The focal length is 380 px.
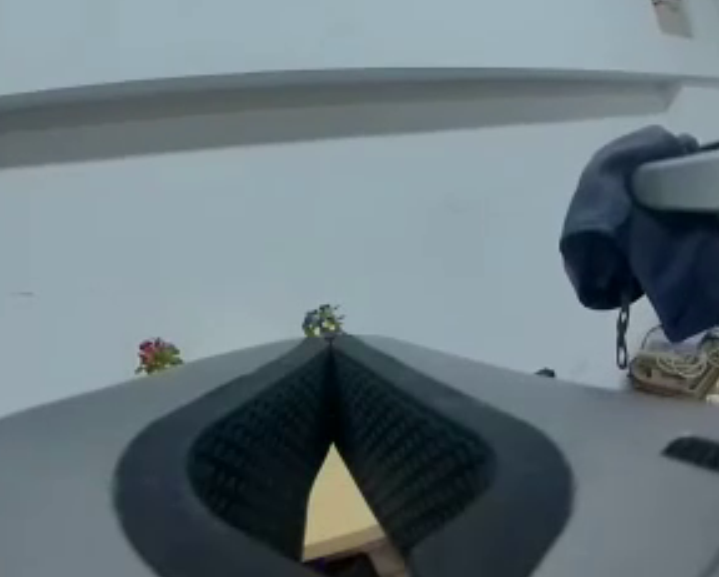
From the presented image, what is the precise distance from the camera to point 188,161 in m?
0.891

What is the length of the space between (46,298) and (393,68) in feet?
3.682

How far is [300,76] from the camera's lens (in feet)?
2.759

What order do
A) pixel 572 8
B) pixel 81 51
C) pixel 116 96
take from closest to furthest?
pixel 81 51 < pixel 116 96 < pixel 572 8

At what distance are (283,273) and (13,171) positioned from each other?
0.798 meters

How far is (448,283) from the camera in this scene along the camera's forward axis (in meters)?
1.218

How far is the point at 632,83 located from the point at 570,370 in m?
1.332

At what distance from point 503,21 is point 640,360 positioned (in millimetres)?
1540

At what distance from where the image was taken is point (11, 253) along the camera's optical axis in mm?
782

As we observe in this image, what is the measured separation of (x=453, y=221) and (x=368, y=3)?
27.94 inches

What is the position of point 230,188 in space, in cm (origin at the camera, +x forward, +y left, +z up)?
(94.4, 34.5, 25.4)

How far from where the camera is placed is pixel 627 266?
21.2cm

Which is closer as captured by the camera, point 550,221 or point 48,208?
point 48,208

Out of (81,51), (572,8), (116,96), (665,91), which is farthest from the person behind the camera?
(665,91)

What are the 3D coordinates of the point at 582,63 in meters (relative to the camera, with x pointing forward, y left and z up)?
(1.082, -0.832, 0.737)

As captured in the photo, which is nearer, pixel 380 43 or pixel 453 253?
pixel 380 43

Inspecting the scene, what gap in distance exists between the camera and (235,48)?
0.720 metres

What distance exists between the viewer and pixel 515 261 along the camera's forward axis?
51.09 inches

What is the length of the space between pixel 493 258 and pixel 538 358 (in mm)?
452

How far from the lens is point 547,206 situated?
4.307 feet

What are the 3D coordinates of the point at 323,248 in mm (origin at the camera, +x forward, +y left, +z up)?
(1062, 101, 109)

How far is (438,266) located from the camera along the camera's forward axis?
1.194 meters
